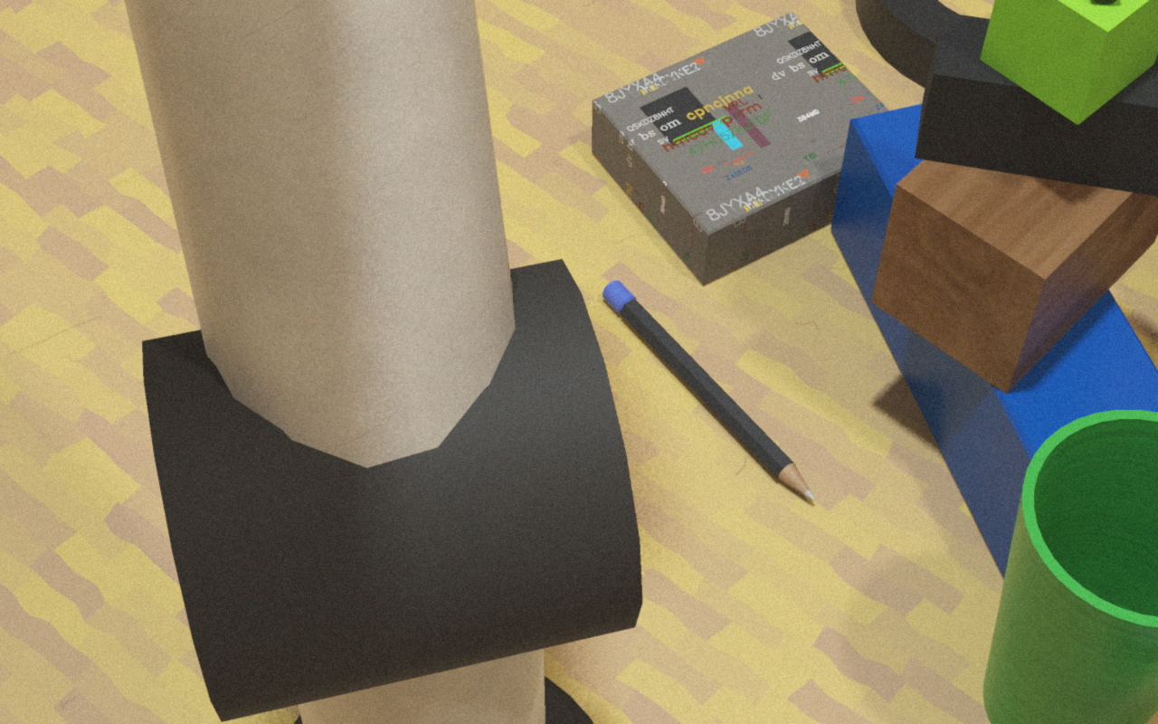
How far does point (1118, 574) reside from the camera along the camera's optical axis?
0.53 metres

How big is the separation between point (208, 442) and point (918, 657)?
30.2 cm

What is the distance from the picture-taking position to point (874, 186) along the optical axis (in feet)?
1.99

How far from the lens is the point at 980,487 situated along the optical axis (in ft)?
1.89

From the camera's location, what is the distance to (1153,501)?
502 mm

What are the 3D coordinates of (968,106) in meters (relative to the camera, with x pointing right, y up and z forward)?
(0.109, 0.071, 0.506)

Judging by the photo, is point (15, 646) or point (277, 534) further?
point (15, 646)

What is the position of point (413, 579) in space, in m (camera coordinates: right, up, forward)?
(-0.030, -0.039, 0.327)

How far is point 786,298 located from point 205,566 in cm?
35.6

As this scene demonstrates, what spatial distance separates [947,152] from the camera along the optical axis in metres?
0.52

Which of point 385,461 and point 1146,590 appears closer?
point 385,461

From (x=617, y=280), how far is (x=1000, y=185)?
16.7cm

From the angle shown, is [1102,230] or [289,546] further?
[1102,230]

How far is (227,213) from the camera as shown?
0.996 ft

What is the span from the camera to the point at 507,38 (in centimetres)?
71.9

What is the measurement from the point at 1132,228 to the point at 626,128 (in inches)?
7.40

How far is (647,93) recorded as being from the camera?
0.66m
